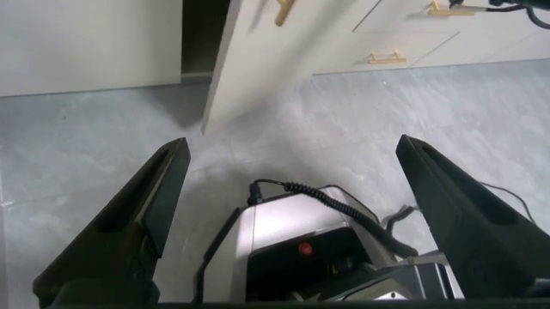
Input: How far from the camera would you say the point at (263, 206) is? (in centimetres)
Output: about 61 cm
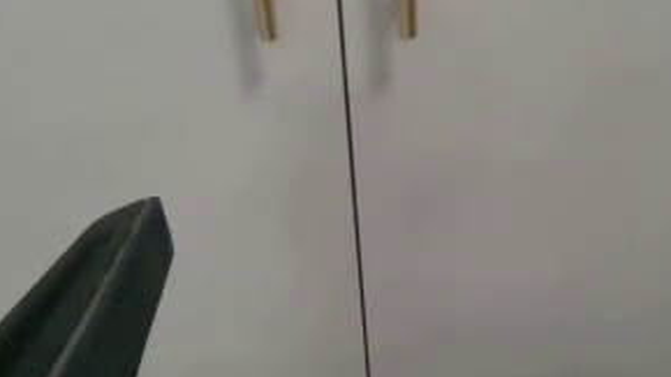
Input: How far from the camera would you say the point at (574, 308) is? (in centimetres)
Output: about 58 cm
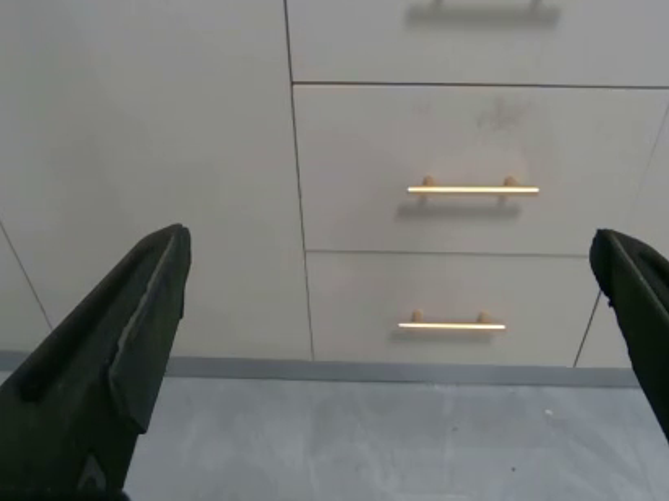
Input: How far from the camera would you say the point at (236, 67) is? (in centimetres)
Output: about 57 cm
